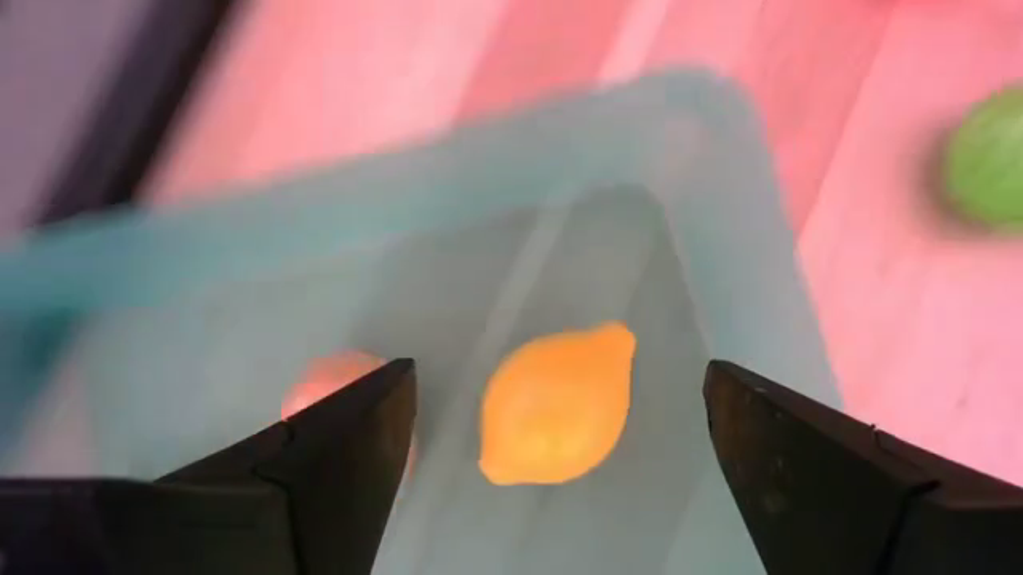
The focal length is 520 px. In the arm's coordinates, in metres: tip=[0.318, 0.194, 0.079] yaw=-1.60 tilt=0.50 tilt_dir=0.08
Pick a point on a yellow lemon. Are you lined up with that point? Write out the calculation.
Yellow lemon: pixel (557, 404)
Spot straight below the gripper: (560, 379)
Gap right in the picture: about -0.001 m
Gap up in the picture: about -0.007 m
Picture right, in the arm's axes = (cos(yaw), sin(yaw)) = (cos(-1.60), sin(-1.60)) = (-0.029, -1.000)
Picture up, in the arm's axes = (-sin(yaw), cos(yaw)) = (1.000, -0.029)
Move = gap right * picture right + gap up * picture up = -0.001 * (-0.029, -1.000) + (-0.007) * (1.000, -0.029) = (-0.007, 0.001) m
Goal = tip + move = (0.318, 0.194) + (-0.007, 0.001) = (0.311, 0.195) m
Length of the move = sqrt((-0.007)^2 + 0.001^2) = 0.007 m
Lined up (within 0.02 m)? 0.007 < 0.02, so yes
